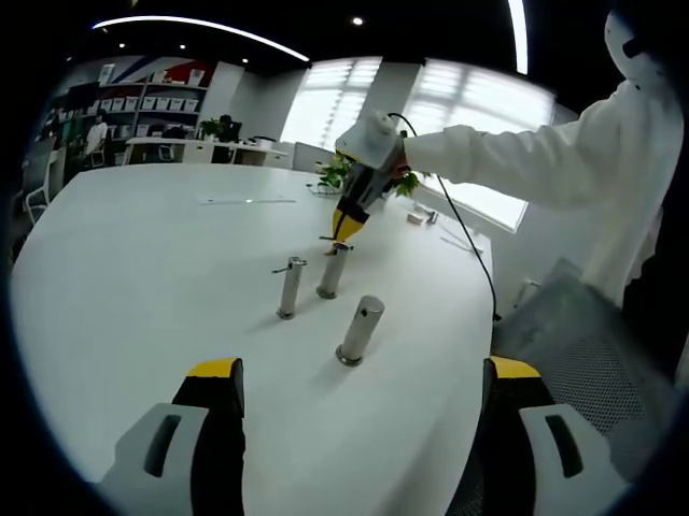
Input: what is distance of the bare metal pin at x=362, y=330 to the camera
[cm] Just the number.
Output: 17.5
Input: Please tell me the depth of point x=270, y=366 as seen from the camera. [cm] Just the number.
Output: 15.9
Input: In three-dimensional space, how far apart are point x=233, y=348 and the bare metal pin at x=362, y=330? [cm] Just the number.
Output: 10.9
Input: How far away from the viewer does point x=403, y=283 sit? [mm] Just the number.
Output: 377
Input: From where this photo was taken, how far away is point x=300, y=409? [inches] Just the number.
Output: 5.3
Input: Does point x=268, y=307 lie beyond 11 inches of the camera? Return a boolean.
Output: False
